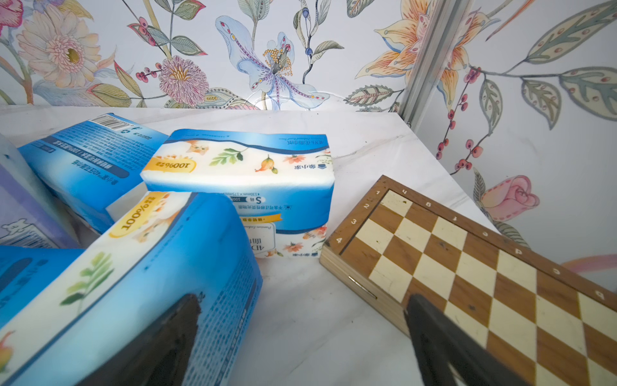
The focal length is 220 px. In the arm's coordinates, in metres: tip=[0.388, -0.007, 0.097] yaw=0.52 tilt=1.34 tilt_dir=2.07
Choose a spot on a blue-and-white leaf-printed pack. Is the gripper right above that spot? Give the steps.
Blue-and-white leaf-printed pack: at (133, 268)
Spot straight below the gripper: (294, 364)
Gap right in the picture ≈ -0.067 m
Gap up in the picture ≈ 0.004 m
Picture right, in the arm's axes = (cos(yaw), sin(yaw)) = (cos(0.52), sin(0.52)) = (0.868, 0.497)
Picture up, in the arm's axes = (-sin(yaw), cos(yaw)) = (-0.497, 0.868)
Move = gap right × picture right + gap up × picture up = -0.067 × (0.868, 0.497) + 0.004 × (-0.497, 0.868) = (-0.060, -0.030) m
Target = tip + move = (0.388, -0.007) + (-0.060, -0.030) = (0.328, -0.037) m
Length of the move = √((-0.060)² + (-0.030)²) = 0.067 m
Lined up (within 0.02 m)? 0.067 ≥ 0.02, so no
